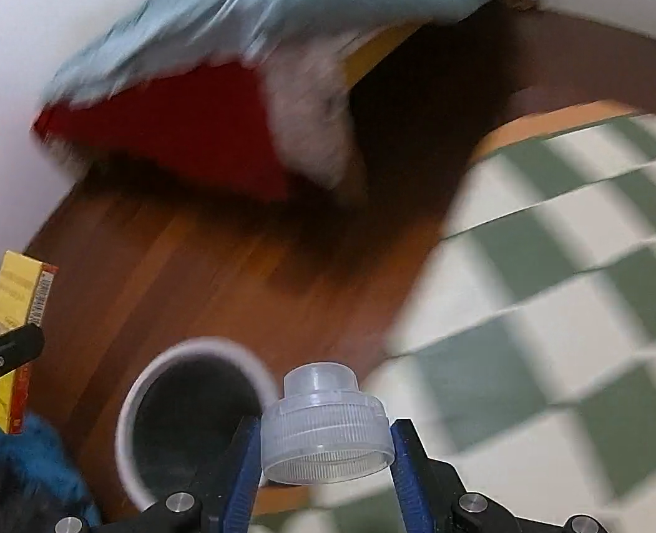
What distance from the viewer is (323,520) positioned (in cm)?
18.7

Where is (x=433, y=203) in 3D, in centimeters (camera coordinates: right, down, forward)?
(25.3, -15.8, 90.5)

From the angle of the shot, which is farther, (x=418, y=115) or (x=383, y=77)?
(x=383, y=77)

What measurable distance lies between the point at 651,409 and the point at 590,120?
0.316 meters

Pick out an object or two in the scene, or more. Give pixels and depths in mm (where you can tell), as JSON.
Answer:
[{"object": "green-checked table", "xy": [578, 305], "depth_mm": 224}, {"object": "clear plastic bottle cap", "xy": [325, 434]}, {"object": "round bin", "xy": [190, 417], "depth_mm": 556}, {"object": "blue cloth", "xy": [15, 468], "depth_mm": 545}, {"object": "yellow carton", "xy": [15, 305], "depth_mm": 161}]

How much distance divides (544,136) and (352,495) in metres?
0.366

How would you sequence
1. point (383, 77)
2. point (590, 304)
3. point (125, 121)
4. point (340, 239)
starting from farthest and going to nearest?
point (383, 77), point (125, 121), point (340, 239), point (590, 304)

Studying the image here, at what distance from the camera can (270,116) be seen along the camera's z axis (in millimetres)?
726

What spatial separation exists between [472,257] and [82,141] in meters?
1.567

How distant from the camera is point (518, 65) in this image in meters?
1.250

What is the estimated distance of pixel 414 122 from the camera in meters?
1.128

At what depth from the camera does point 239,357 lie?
0.461 meters

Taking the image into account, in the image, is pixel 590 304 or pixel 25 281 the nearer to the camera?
pixel 25 281

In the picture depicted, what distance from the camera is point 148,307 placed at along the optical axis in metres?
0.969

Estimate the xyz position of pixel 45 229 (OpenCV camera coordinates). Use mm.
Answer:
(-1351, -238, 1501)

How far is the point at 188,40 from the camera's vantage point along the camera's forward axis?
2.046ft

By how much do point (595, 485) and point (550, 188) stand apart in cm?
23.9

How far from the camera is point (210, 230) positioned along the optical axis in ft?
3.527
